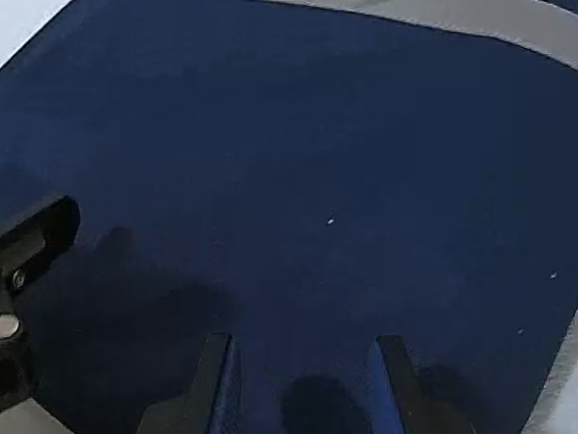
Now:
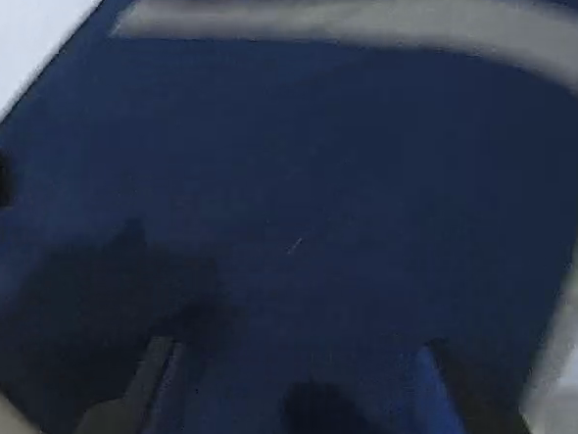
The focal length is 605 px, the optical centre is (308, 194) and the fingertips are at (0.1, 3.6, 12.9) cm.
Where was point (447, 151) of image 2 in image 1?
[485, 143]
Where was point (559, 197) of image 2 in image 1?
out of view
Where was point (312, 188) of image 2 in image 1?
[347, 167]
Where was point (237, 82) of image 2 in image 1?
[272, 56]
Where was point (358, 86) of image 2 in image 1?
[398, 72]
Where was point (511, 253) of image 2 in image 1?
[544, 246]
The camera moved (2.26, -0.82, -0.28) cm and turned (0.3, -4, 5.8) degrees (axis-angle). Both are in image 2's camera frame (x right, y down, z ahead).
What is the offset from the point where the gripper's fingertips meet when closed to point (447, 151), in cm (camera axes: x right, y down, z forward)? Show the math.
Match in image 1: (485, 143)
Lens distortion: small
Without the rotation = (485, 143) rotated by (-0.3, 4, -5.8) degrees = (526, 125)
Disparity in x = 526 - 447 = 79 px
Pixels from centre = 526 - 308 = 218 px
Depth = (focal length * move right - pixels from centre * move ahead) / disparity = (605 * 2.26 - 218 * (-0.28)) / 79 = (1367.3 - (-61.04)) / 79 = 1428.34 / 79 = 18.1 cm
Right of the camera = (x - centre x) * depth / focal length = (447 - 308) * 18.1 / 605 = 4.2 cm
Down from the camera = (y - centre y) * depth / focal length = (151 - 194) * 18.1 / 605 = -1.3 cm
Offset = (right, down, depth) - fingertips = (4.2, -1.3, 18.1) - (0.1, 3.6, 12.9) = (4.1, -4.9, 5.2) cm
Between the fingers? no
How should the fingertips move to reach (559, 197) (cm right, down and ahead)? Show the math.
Match in image 1: out of view, so can't triangulate
Estimated depth ≈ 16.3 cm
Right of the camera ≈ 7.2 cm
Down from the camera ≈ 0.1 cm
Offset = (right, down, depth) - fingertips = (7.2, 0.1, 16.3) - (0.1, 3.6, 12.9) = (7.1, -3.5, 3.4) cm
Between the fingers? no
